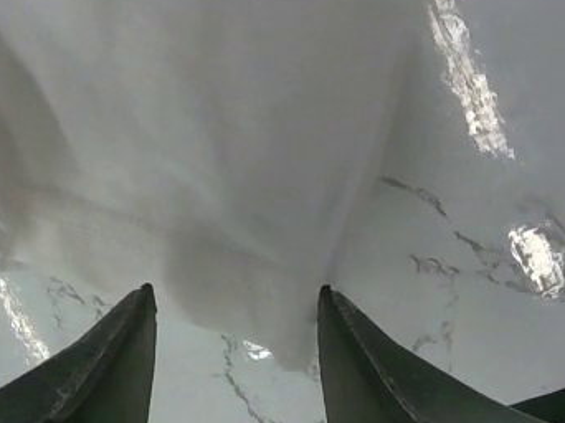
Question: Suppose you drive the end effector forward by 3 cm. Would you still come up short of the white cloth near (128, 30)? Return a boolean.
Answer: True

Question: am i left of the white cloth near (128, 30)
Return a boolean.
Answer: False

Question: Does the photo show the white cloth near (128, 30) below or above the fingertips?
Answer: Above

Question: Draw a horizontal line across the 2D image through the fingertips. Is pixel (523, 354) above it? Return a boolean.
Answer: False

